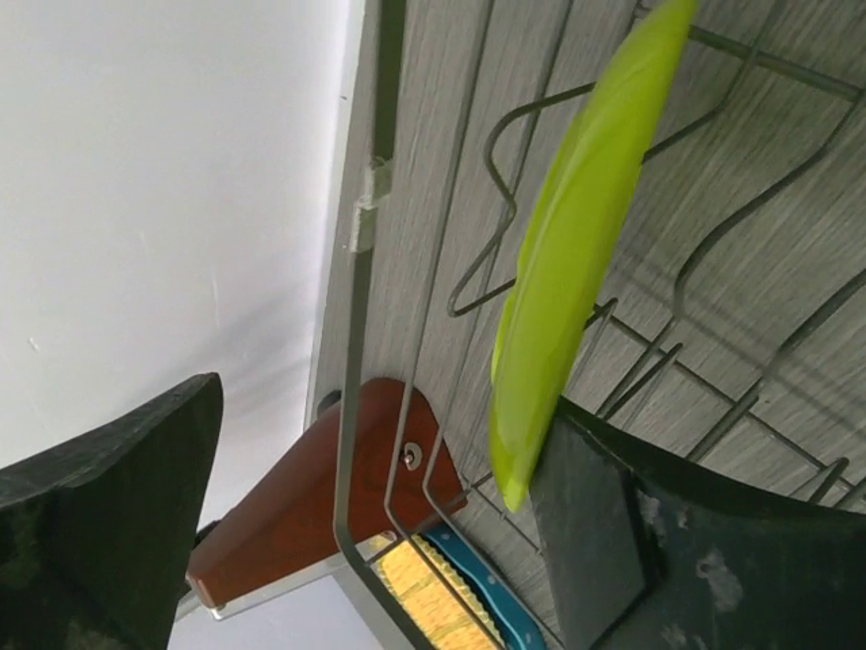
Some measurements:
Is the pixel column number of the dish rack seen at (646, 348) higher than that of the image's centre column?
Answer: yes
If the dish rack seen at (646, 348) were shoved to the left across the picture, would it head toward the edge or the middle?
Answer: the middle
